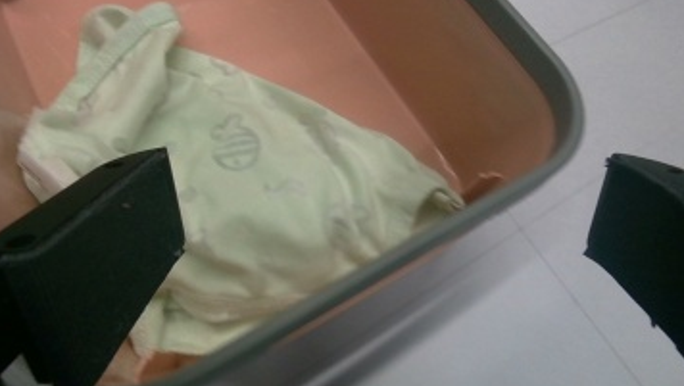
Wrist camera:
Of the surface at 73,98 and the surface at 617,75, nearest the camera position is the surface at 73,98.
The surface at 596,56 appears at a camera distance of 280 mm.
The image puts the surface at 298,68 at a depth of 244 mm.
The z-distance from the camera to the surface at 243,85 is 224 mm.
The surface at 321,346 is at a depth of 179 mm.
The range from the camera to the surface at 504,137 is 183 mm.
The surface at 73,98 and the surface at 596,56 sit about 317 mm from each other.
